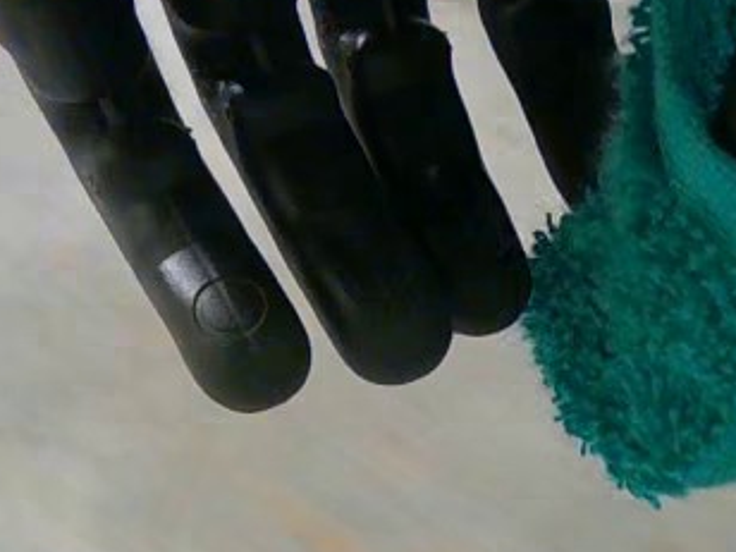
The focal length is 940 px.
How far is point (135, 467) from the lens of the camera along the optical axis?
615mm

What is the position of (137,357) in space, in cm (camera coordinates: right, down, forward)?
(-15.0, 5.5, 64.2)

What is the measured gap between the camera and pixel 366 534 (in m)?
0.546

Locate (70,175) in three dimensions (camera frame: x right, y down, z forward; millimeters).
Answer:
(-208, -69, 714)

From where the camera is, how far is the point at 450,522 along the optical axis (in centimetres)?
53.0

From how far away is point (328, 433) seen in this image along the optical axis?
0.576m

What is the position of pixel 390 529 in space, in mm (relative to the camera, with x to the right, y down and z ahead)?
(13, 149, 542)

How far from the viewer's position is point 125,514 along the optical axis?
60.6cm

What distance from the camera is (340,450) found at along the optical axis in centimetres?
57.0

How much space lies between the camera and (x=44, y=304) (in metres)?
0.684

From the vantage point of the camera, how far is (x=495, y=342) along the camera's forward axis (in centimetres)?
55.7

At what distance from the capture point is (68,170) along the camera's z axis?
2.348ft
